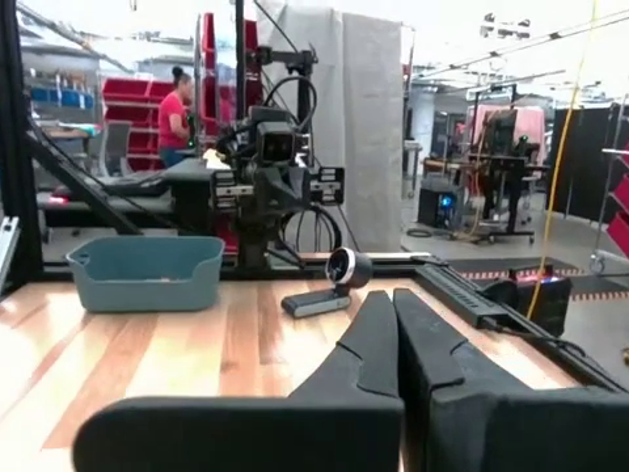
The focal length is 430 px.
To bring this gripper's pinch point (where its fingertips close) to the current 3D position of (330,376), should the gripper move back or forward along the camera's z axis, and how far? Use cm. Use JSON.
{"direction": "back", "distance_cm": 4.4}

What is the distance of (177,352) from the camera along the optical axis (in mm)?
514

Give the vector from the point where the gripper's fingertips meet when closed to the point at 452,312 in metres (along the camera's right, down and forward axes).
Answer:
(0.199, 0.101, 0.543)

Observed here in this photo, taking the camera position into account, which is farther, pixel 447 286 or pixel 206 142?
pixel 206 142

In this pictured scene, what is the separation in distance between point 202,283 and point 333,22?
2.09m

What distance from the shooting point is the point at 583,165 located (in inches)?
174.50

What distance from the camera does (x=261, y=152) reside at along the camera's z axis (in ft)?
1.99

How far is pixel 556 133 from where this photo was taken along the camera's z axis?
197.13 inches

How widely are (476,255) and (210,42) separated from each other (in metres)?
3.26

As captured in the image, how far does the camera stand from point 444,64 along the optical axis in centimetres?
515.1

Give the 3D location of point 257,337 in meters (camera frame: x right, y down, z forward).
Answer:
(-0.073, 0.132, 0.557)

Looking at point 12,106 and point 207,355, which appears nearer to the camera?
point 207,355

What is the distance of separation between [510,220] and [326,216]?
413.8 cm

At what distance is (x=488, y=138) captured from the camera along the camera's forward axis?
4.88m

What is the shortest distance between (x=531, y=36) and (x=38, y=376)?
5874 mm

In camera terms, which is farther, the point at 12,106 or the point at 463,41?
the point at 463,41

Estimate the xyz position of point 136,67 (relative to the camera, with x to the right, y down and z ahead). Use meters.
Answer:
(-2.156, -2.053, 5.296)

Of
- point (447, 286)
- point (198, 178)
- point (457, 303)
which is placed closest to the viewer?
point (457, 303)

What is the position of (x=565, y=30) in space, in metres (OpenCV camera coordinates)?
(2.895, -2.369, 4.685)

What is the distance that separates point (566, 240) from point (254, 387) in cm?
534.8

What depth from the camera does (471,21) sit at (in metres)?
4.95

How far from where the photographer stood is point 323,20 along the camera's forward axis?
2283 mm

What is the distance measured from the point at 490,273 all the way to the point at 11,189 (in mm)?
3656

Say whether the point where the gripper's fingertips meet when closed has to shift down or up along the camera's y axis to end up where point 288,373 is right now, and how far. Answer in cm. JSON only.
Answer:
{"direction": "down", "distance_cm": 13.4}

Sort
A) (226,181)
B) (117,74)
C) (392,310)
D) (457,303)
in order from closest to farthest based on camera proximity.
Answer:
(392,310) → (226,181) → (457,303) → (117,74)

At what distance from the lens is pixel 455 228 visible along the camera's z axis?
5.25 metres

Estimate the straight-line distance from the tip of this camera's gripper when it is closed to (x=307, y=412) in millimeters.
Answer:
74
